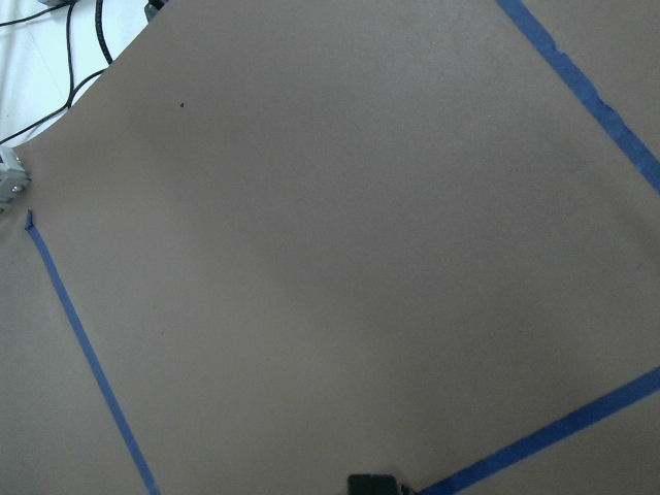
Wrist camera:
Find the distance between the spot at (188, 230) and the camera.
About 14.3 inches
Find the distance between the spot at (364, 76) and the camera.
About 12.4 inches
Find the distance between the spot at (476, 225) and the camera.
About 11.2 inches
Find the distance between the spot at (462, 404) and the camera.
About 11.1 inches
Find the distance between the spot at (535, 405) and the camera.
About 10.5 inches
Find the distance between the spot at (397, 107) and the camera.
About 12.0 inches
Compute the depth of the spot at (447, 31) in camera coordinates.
About 11.7 inches
